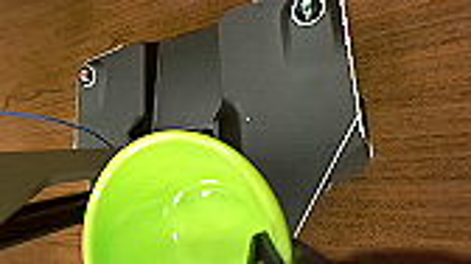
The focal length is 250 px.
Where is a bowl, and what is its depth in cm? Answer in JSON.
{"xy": [183, 203], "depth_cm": 16.6}
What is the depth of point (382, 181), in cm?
53.5
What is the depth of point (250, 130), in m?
0.446
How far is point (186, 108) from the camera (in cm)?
55.0
